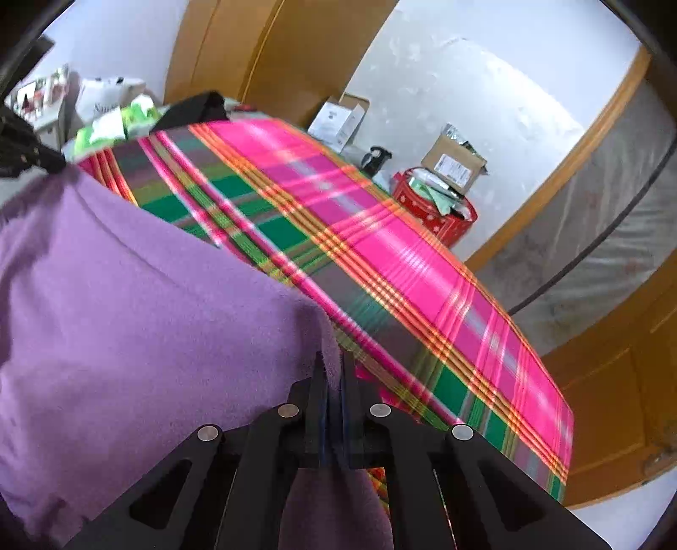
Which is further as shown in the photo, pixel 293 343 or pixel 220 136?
pixel 220 136

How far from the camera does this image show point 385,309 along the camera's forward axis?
0.22 metres

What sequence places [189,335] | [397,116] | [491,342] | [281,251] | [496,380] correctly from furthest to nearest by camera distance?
[397,116] > [491,342] > [496,380] > [281,251] > [189,335]

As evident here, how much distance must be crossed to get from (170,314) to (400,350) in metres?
0.17

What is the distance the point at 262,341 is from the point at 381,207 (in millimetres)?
258

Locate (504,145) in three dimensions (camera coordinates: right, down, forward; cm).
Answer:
(63.8, -55.5, 73.0)

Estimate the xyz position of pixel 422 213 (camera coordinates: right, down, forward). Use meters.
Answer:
(0.276, -0.253, 0.790)

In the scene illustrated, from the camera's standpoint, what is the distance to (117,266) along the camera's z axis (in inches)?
4.63

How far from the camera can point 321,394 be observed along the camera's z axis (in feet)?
0.27

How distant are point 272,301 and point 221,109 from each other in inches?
21.09

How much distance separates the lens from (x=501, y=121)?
0.69 metres

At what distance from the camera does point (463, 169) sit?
30.83 inches

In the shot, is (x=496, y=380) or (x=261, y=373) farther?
(x=496, y=380)

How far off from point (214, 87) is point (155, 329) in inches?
41.47

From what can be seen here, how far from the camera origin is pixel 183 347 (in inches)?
4.45

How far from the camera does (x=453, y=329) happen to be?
0.25 metres

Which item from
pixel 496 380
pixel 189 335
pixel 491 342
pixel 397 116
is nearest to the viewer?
pixel 189 335

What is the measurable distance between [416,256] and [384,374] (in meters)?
0.15

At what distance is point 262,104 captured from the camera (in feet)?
2.48

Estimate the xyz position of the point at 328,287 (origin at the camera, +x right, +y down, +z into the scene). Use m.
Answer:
(-0.008, -0.003, 0.210)

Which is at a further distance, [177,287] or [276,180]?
[276,180]

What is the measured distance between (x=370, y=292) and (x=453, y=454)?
0.580 ft

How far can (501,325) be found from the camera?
29.7cm
